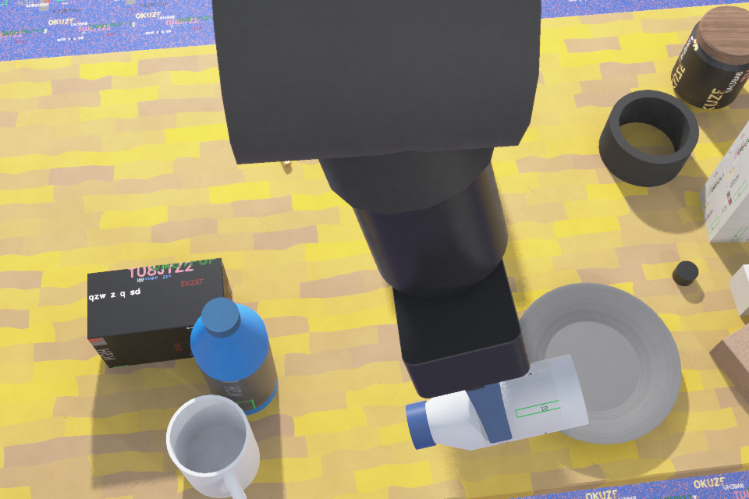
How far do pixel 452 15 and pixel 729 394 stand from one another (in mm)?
677

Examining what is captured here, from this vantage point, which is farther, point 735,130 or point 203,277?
point 735,130

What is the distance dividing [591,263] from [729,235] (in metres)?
0.15

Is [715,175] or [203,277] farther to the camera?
[715,175]

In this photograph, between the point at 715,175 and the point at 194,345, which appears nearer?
the point at 194,345

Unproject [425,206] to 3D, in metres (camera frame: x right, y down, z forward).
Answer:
(0.022, -0.019, 0.380)

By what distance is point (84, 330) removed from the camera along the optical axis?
0.88 m

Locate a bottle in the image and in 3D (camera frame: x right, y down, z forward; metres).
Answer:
[524,408], at (0.094, 0.100, 0.549)

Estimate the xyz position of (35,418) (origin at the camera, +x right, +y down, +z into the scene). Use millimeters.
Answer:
(-323, 161, 838)

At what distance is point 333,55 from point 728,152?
2.250 feet

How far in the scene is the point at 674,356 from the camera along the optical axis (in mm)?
859

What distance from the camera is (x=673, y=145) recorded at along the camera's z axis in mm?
991

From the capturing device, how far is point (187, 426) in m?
0.79

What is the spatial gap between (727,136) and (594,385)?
0.35 m

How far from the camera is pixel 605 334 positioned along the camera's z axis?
2.900 feet

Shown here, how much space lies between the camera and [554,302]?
0.89 metres

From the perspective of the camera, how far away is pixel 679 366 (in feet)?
2.80

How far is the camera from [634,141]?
3.262 feet
